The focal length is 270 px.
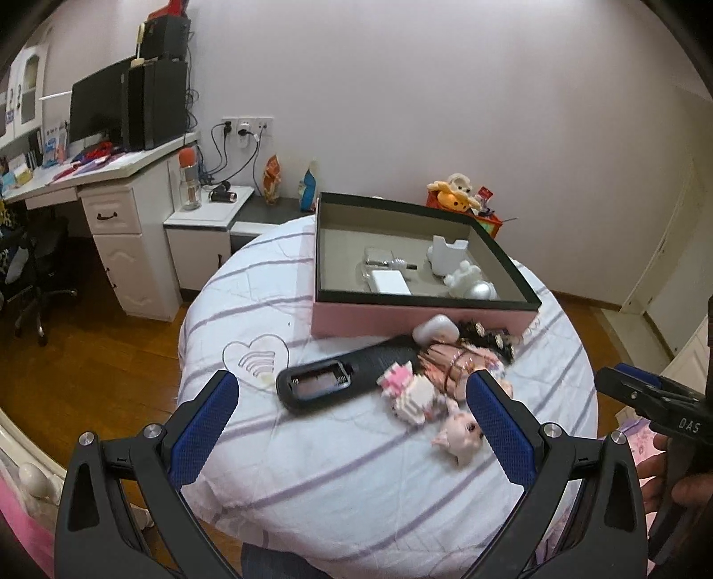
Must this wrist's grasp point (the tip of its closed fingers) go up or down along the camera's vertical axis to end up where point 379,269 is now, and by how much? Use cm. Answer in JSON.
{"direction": "up", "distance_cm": 6.4}

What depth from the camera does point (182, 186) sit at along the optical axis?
0.902m

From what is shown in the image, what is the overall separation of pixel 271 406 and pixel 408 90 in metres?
1.244

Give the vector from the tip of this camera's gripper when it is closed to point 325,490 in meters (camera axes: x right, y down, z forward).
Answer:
(-0.018, 0.109, 0.032)

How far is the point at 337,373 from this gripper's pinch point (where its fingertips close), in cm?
10.8

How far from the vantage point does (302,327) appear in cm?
27.7

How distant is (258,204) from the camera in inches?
44.81

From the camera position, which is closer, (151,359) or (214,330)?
(214,330)

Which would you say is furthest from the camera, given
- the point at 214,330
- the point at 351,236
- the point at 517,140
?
the point at 517,140

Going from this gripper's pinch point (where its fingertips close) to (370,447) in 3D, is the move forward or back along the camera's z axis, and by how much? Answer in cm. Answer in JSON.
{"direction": "forward", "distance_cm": 6.3}

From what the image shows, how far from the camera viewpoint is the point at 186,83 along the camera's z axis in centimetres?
78.2

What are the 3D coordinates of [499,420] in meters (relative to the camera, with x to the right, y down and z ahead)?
(0.051, 0.044, 0.077)

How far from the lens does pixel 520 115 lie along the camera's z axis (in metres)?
0.941

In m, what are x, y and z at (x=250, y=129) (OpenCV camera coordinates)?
(-0.444, -0.732, 1.015)

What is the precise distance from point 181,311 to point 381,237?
3.630 feet

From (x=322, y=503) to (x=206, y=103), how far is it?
4.638 feet

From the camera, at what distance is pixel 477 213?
45.13 inches

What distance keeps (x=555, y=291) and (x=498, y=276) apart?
1.913m

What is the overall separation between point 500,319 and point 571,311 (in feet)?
6.872

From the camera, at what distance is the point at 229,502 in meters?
0.152

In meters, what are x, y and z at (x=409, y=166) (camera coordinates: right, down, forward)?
(0.278, -0.592, 1.169)

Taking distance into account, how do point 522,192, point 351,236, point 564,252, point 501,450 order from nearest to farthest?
point 501,450 → point 351,236 → point 522,192 → point 564,252

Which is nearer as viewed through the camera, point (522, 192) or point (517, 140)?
point (517, 140)

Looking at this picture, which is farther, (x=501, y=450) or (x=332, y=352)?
(x=332, y=352)

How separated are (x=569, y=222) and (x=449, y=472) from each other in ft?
6.088

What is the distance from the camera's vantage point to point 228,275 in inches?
12.53

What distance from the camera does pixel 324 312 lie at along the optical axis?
0.838 feet
